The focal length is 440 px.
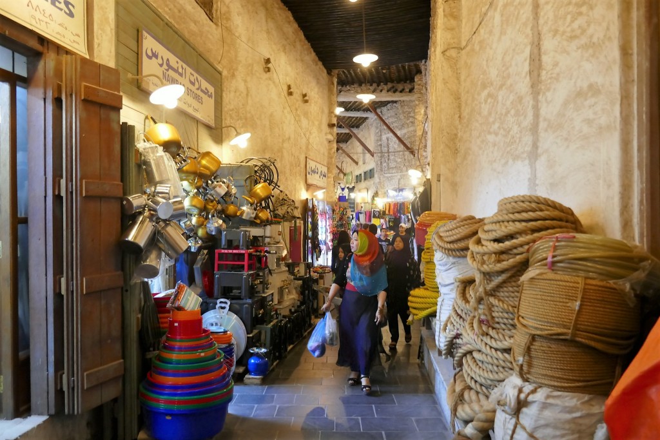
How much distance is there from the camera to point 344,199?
14.4 metres

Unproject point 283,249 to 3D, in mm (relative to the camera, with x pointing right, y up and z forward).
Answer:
(-643, -414, 6074)

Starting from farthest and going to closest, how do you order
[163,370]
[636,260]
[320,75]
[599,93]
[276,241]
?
[320,75]
[276,241]
[163,370]
[599,93]
[636,260]

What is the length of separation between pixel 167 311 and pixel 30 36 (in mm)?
2142

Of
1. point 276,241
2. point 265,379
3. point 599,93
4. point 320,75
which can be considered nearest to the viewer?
point 599,93

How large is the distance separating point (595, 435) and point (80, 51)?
11.8 feet

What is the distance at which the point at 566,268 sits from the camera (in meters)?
1.71

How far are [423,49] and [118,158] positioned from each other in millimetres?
8697

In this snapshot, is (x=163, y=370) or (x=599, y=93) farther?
(x=163, y=370)

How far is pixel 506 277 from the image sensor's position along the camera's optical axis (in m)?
2.10

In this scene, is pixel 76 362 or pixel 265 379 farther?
pixel 265 379

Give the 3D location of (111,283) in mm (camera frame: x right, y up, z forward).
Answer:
(-1421, -410, 2826)

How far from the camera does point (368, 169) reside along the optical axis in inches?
817

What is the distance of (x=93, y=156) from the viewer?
8.86ft

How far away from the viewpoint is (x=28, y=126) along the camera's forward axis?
2.63 meters

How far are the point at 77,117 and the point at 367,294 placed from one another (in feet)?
10.3

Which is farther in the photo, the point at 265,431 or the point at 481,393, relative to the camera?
the point at 265,431

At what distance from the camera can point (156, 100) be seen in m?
3.62

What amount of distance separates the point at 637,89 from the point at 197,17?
460 centimetres

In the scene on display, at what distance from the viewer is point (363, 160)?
21.6 metres

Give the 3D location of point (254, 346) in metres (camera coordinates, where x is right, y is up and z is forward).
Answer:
(-0.82, -1.38, 4.74)

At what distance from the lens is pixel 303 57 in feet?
31.3

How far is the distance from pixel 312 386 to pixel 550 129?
3.35 meters
